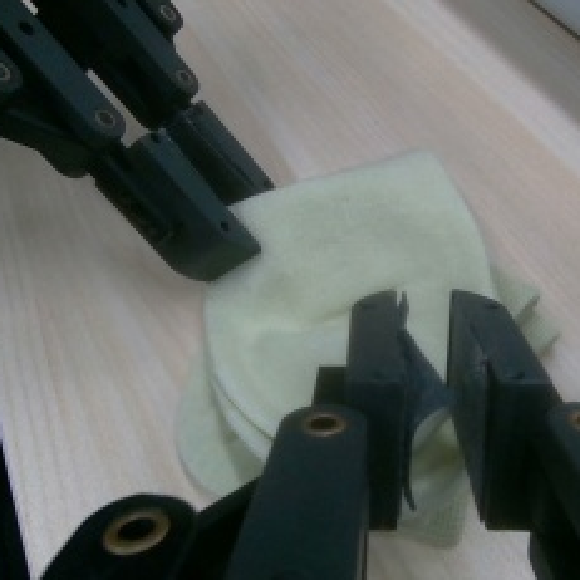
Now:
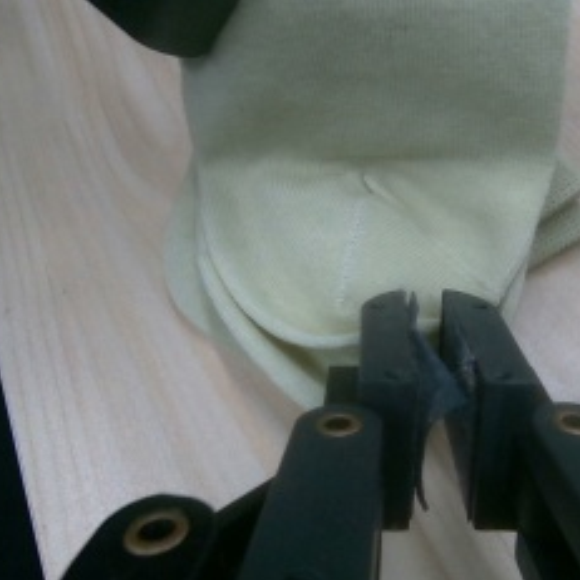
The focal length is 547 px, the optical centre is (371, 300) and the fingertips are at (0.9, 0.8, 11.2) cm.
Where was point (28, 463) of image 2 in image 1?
[17, 472]
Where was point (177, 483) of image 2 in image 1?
[153, 490]
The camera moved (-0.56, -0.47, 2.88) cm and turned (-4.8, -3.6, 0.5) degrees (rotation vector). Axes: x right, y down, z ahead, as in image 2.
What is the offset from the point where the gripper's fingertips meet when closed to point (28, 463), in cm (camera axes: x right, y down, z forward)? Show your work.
In image 1: (17, 472)
Lens distortion: small
Corrected for the turn = (17, 472) rotated by (4.8, 3.6, -0.5) degrees = (72, 420)
Disparity in x = 72 - 28 = 44 px
Pixels from centre = 72 - 371 = -299 px
Depth = (focal length * move right - pixels from centre * move ahead) / disparity = (547 * (-0.56) - (-299) * 2.88) / 44 = (-306.32 - (-861.12)) / 44 = 554.8 / 44 = 12.6 cm
Right of the camera = (x - centre x) * depth / focal length = (28 - 371) * 12.6 / 547 = -7.9 cm
Down from the camera = (y - centre y) * depth / focal length = (463 - 300) * 12.6 / 547 = 3.8 cm
From the fingertips = (right, down, depth) - fingertips = (-7.9, 3.8, 12.6) - (0.9, 0.8, 11.2) = (-8.8, 3.0, 1.4) cm
Would the fingertips close on that exact spot? no
